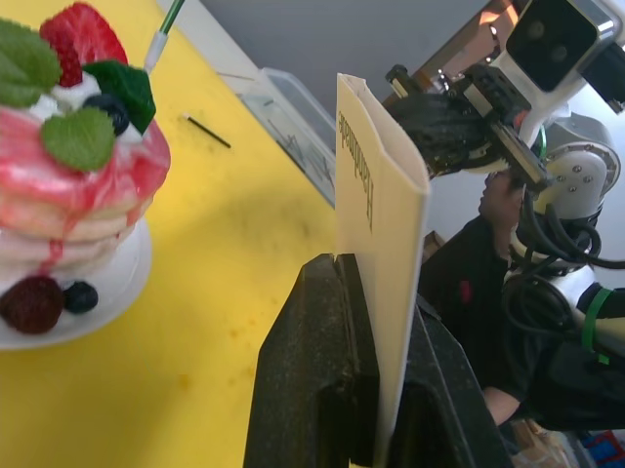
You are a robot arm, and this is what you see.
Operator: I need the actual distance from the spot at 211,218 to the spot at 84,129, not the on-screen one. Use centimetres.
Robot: 14.3
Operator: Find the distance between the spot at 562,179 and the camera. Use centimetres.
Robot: 29.0
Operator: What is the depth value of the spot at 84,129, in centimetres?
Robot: 10.8
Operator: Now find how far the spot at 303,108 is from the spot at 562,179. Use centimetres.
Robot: 34.8
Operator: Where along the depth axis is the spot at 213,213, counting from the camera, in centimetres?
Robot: 25.5
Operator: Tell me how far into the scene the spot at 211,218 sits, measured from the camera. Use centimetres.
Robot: 24.9
